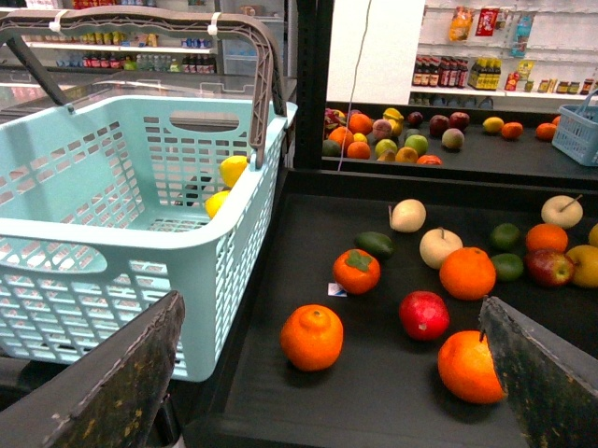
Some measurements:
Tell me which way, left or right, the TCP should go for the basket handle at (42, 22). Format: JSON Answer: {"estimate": "left"}
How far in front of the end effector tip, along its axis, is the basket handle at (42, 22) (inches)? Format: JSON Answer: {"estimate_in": 10.1}
